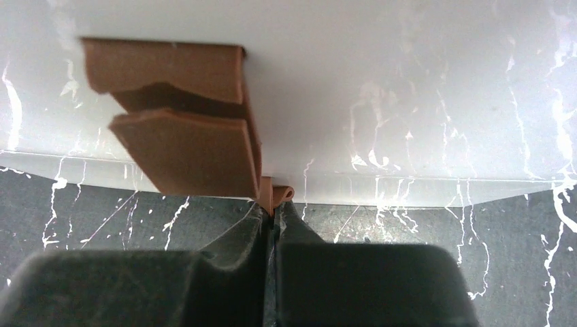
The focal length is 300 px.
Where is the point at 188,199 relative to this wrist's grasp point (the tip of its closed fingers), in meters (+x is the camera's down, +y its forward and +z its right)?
(0.001, 0.020, -0.050)

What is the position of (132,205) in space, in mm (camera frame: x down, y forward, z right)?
(22, 167, -89)

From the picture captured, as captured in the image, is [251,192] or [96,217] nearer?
[251,192]

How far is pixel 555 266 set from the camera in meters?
0.162

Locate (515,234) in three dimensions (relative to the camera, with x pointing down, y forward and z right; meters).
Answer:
(0.039, 0.166, 0.129)

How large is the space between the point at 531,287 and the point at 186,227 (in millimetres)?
193

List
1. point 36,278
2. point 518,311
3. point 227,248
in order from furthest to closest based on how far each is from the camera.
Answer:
point 518,311
point 227,248
point 36,278

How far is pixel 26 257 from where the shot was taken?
160mm

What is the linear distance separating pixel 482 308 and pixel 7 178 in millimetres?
279

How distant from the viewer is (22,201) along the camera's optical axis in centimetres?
16.9

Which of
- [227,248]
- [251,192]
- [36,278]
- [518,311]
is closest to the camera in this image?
[36,278]

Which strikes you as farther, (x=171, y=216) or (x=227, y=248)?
(x=171, y=216)

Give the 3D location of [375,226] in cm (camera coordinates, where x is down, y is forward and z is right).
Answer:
(3.4, 16.6, 4.9)

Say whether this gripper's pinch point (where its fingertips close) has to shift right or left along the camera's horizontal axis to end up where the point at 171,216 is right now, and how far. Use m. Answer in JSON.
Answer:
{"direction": "left", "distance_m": 0.059}

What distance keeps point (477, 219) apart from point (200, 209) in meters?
0.159

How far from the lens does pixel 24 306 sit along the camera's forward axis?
0.030 metres

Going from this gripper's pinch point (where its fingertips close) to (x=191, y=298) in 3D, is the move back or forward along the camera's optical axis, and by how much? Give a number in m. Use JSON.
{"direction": "back", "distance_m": 0.114}

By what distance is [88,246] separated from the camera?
0.530 feet

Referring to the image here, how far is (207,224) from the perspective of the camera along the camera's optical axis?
166 millimetres

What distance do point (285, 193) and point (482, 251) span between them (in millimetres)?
116

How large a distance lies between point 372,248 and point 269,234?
3.24 inches

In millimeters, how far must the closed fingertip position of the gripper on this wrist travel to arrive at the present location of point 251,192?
39

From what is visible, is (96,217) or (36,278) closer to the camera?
(36,278)

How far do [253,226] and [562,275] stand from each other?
17.8cm

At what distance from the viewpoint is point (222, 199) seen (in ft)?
0.557

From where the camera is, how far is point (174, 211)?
0.167m

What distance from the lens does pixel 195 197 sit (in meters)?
0.169
